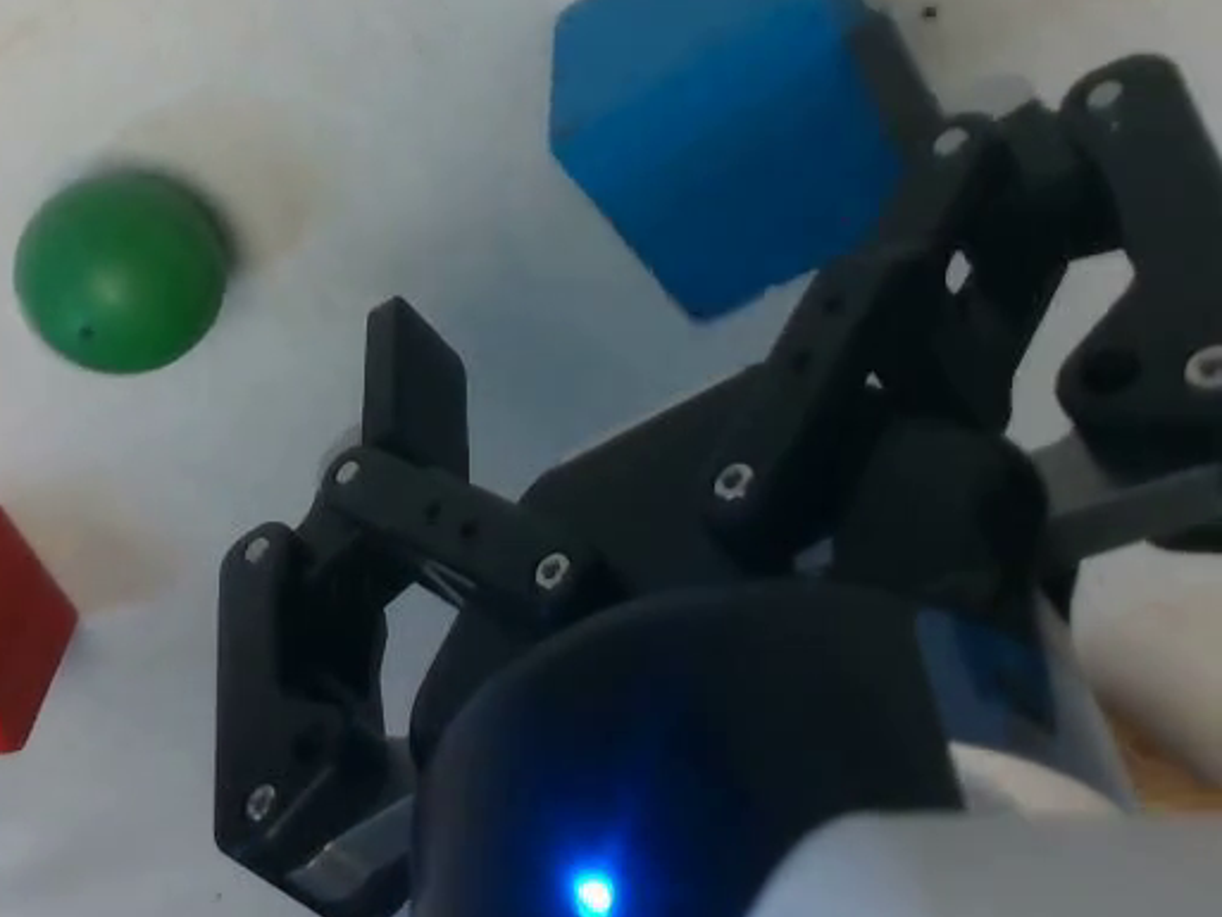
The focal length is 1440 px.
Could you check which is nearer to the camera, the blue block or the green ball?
It's the blue block.
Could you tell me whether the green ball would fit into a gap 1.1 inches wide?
no
